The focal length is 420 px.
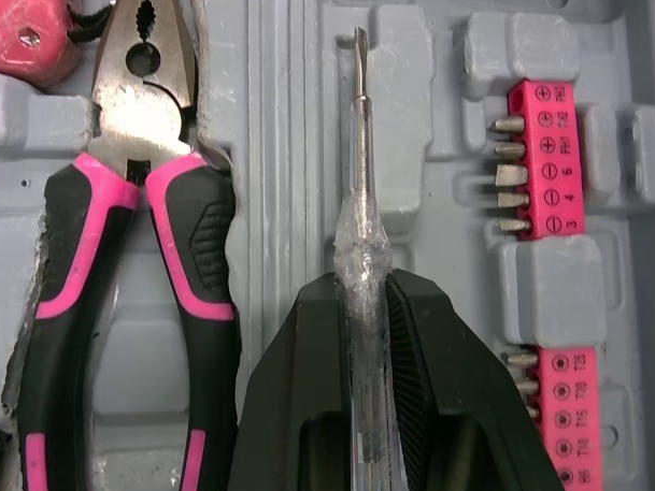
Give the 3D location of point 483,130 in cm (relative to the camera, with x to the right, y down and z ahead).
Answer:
(4.5, -3.3, 12.1)

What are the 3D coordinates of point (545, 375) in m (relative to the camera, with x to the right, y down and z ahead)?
(0.058, 0.035, 0.110)

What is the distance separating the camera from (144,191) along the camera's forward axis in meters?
0.119

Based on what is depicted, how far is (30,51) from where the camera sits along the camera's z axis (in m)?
0.116

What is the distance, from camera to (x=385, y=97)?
118mm

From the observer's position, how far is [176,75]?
116 mm

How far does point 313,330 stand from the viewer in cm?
7.2

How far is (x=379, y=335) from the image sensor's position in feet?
0.307

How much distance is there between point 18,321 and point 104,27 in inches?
3.36

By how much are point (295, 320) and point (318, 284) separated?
0.021 meters

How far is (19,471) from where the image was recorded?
0.111 metres

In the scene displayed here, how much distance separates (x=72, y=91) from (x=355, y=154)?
8.5cm

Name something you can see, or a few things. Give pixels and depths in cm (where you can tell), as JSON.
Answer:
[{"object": "pink bit strip", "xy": [546, 153], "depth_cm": 11.5}, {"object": "pliers", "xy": [178, 218], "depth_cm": 11.0}, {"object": "clear screwdriver", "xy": [356, 172]}]

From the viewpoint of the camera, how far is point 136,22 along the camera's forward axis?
116 mm

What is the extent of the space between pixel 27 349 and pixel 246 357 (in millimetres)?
56

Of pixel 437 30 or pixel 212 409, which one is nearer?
pixel 212 409
